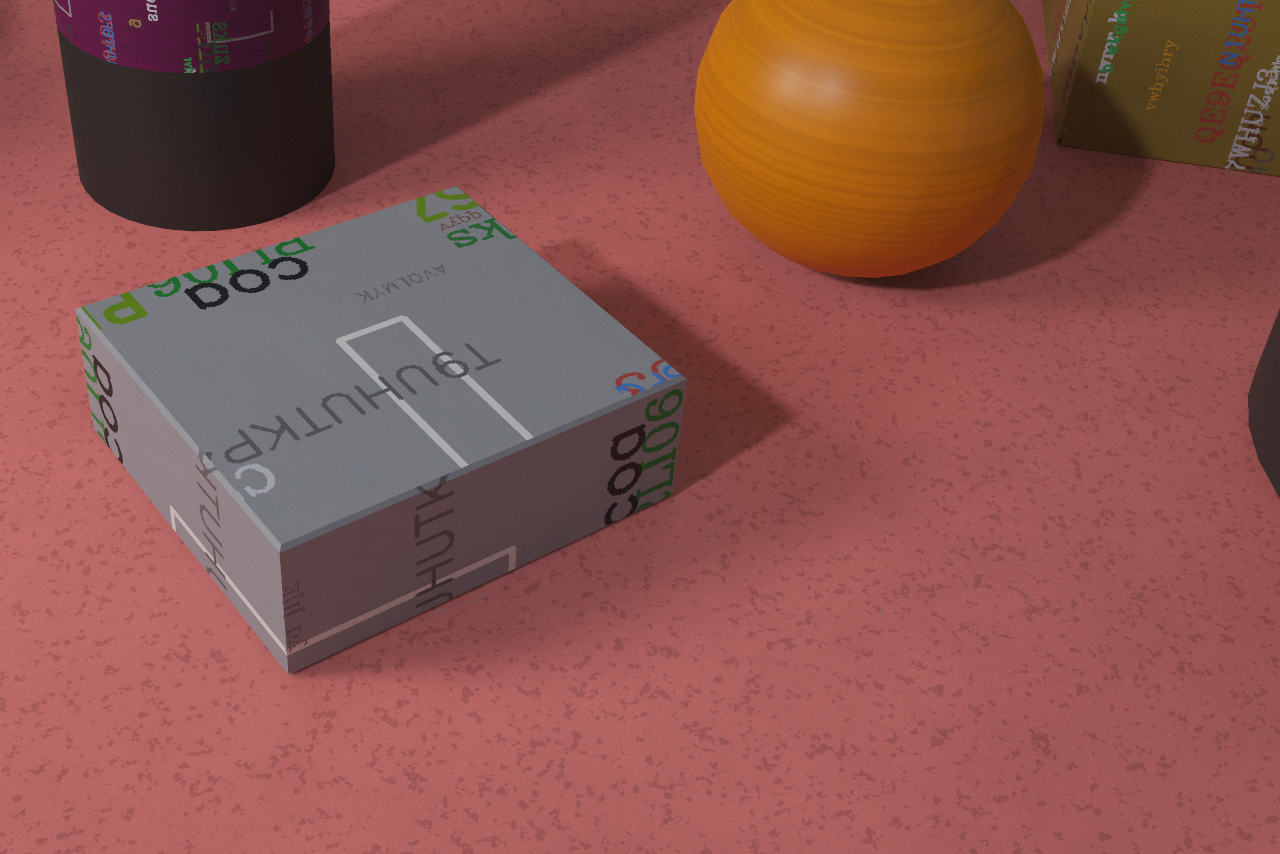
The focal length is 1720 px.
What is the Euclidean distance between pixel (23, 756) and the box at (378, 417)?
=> The Euclidean distance from pixel (23, 756) to the box at (378, 417) measures 3.1 inches.
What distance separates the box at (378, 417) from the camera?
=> In this image, the depth of the box at (378, 417) is roughly 11.7 inches.
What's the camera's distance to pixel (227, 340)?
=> The image puts pixel (227, 340) at a depth of 12.2 inches.
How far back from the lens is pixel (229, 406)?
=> The camera sees pixel (229, 406) at a depth of 11.7 inches.
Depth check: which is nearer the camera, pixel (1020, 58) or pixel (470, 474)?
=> Of pixel (470, 474) and pixel (1020, 58), the one nearer the lens is pixel (470, 474).
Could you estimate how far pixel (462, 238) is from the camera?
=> The range from the camera to pixel (462, 238) is 13.5 inches.
